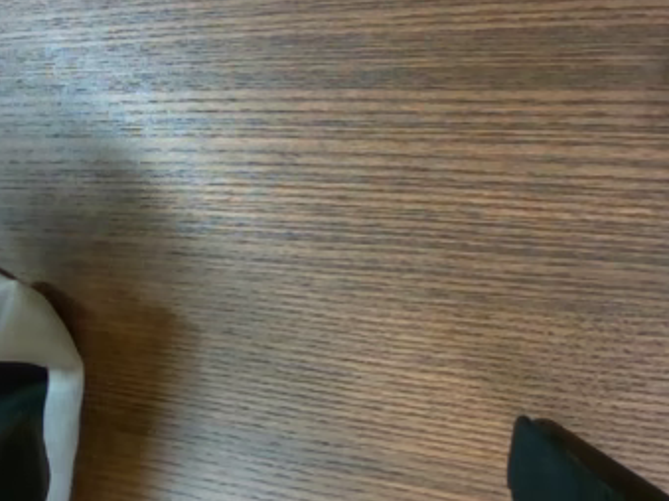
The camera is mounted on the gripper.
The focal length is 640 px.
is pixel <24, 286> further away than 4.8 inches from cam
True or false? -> true
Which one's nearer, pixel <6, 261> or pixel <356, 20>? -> pixel <356, 20>
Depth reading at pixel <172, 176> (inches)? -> 6.8 inches
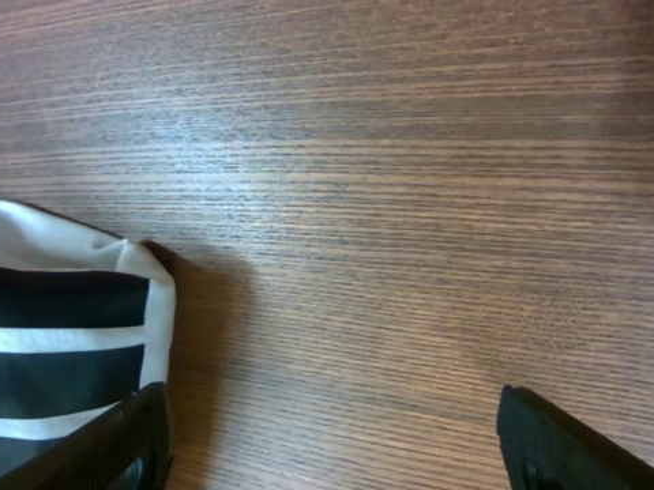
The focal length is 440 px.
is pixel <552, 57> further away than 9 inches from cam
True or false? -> false
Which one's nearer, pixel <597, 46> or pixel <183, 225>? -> pixel <597, 46>
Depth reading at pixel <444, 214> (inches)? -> 6.0 inches
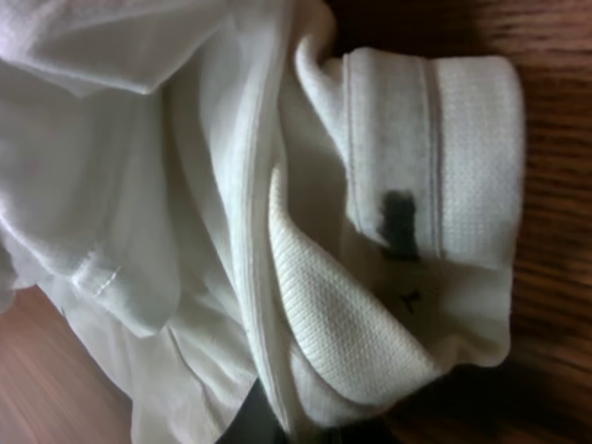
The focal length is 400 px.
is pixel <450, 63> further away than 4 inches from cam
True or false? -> false
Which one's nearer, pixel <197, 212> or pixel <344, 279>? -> pixel <344, 279>
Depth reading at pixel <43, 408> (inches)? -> 13.4 inches
